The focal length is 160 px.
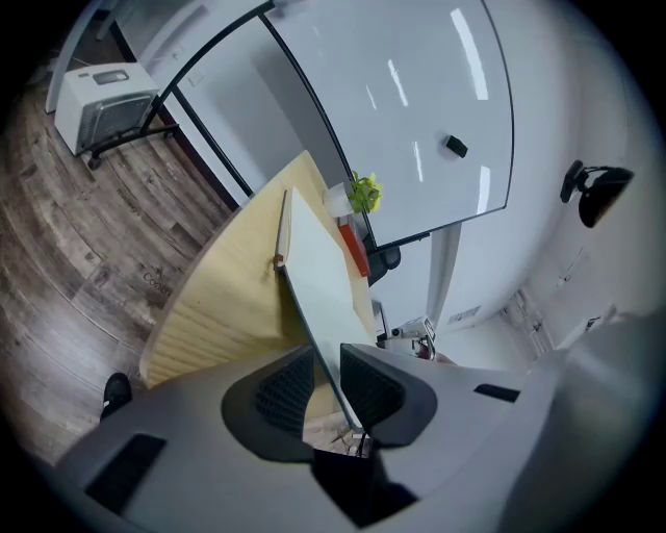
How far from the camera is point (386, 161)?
0.55 meters

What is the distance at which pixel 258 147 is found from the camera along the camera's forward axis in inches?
28.24

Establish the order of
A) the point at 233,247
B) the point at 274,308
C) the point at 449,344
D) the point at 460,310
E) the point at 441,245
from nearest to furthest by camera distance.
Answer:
1. the point at 233,247
2. the point at 274,308
3. the point at 441,245
4. the point at 460,310
5. the point at 449,344

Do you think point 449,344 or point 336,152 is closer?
point 336,152

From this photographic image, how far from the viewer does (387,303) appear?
1898 millimetres

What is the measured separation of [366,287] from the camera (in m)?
0.66

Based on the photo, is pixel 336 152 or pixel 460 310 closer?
pixel 336 152

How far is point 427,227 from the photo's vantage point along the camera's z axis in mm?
781

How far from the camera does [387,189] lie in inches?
25.30

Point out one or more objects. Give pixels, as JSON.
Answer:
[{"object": "notebook", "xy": [317, 282]}]

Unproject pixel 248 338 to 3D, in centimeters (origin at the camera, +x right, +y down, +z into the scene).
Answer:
(-6.3, 5.6, 10.7)

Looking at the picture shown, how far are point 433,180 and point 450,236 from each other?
79.1cm

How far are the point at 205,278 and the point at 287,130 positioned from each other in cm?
94.3

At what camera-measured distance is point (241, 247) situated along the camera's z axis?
0.416ft

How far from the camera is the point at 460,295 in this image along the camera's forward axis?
1606 millimetres

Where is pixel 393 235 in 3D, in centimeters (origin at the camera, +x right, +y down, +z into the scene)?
(35.1, -16.9, 82.6)

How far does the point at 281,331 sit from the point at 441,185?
2.830 feet

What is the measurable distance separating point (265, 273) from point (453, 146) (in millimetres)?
808
